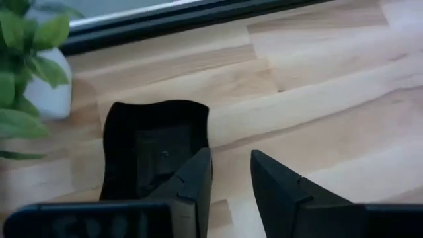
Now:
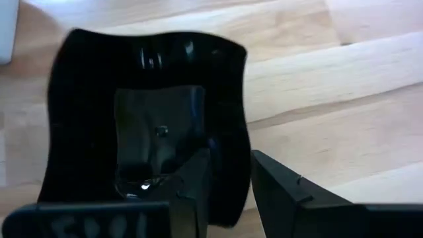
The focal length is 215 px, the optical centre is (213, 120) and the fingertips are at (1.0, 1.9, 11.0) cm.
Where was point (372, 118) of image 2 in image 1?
[298, 139]
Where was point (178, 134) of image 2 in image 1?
[175, 156]
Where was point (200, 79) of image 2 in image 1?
[185, 121]
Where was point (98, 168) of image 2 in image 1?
[129, 179]
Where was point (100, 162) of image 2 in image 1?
[129, 176]
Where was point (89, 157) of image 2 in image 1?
[124, 173]
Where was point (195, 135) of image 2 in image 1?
[186, 155]
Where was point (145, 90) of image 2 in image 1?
[153, 130]
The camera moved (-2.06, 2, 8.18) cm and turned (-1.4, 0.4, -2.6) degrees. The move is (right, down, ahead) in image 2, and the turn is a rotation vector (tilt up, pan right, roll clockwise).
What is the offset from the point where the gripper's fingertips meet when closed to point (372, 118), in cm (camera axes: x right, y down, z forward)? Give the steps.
Match in image 1: (298, 139)
Lens distortion: small
With the camera's turn undone = (298, 139) rotated by (1.4, -0.4, 2.6) degrees = (295, 137)
Parallax in x = 295 - 372 = -77 px
Pixels from centre = 295 - 213 = 82 px
Depth = (focal length * move right - pixels from centre * move ahead) / parallax = (215 * (-2.06) - 82 * 8.18) / (-77) = (-442.9 - 670.76) / (-77) = -1113.66 / (-77) = 14.5 cm
Right of the camera ≈ 10.9 cm
Down from the camera ≈ -0.2 cm
From the fingertips = (right, down, depth) - fingertips = (10.9, -0.2, 14.5) - (1.0, 1.9, 11.0) = (9.9, -2.1, 3.5) cm
Between the fingers? no
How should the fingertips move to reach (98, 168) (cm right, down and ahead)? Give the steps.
Match in image 1: (129, 179)
Lens distortion: small
With the camera's turn undone = (129, 179) rotated by (1.4, -0.4, 2.6) degrees = (125, 170)
Parallax in x = 125 - 98 = 27 px
Pixels from centre = 125 - 213 = -88 px
Depth = (focal length * move right - pixels from centre * move ahead) / parallax = (215 * (-2.06) - (-88) * 8.18) / 27 = (-442.9 - (-719.84)) / 27 = 276.94 / 27 = 10.3 cm
Right of the camera = (x - centre x) * depth / focal length = (98 - 213) * 10.3 / 215 = -5.5 cm
Down from the camera = (y - centre y) * depth / focal length = (168 - 120) * 10.3 / 215 = 2.3 cm
From the fingertips = (right, down, depth) - fingertips = (-5.5, 2.3, 10.3) - (1.0, 1.9, 11.0) = (-6.5, 0.4, -0.7) cm
Between the fingers? no
